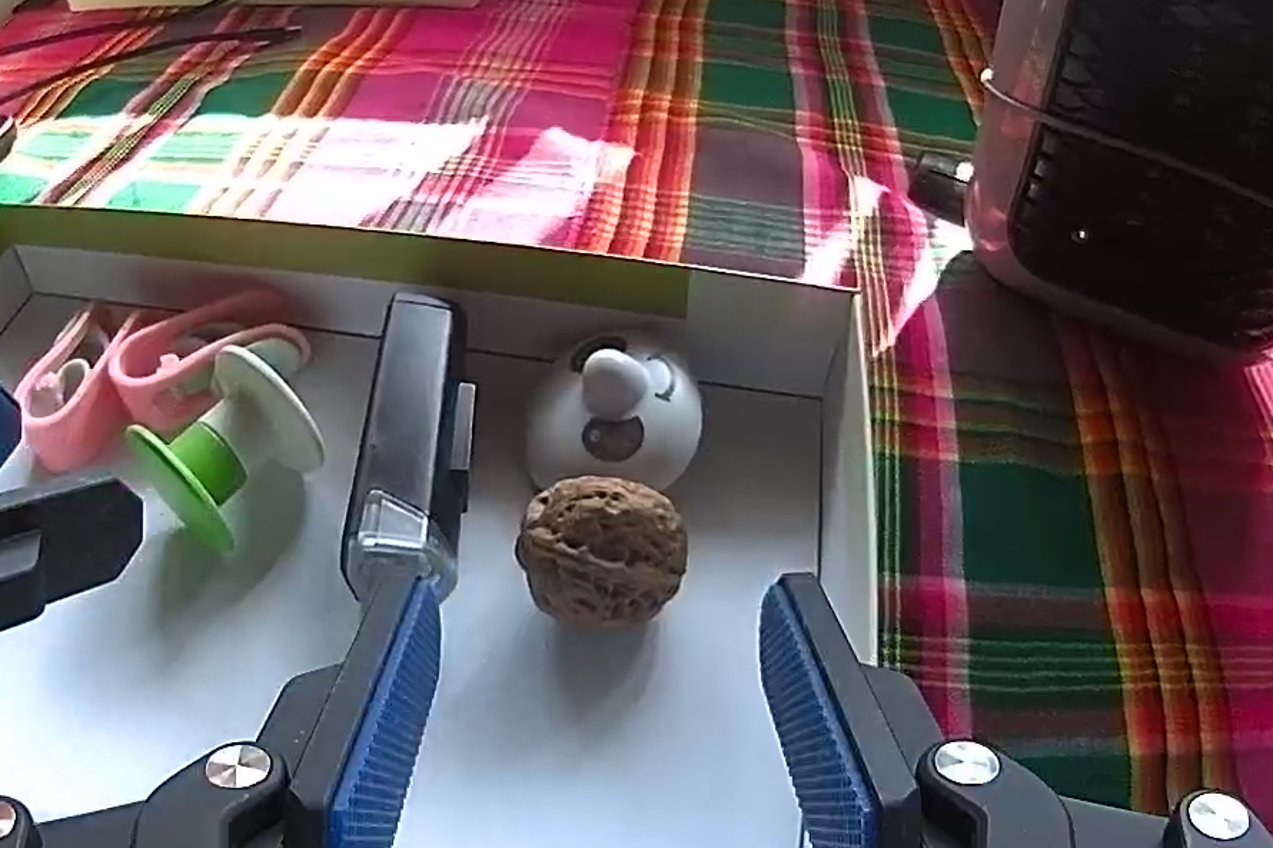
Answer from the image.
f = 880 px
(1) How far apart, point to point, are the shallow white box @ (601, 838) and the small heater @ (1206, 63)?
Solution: 21.5 centimeters
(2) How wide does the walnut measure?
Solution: 3.1 centimeters
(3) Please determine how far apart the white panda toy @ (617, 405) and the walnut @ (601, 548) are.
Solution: 3.6 centimeters
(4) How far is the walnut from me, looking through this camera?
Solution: 15.4 centimeters
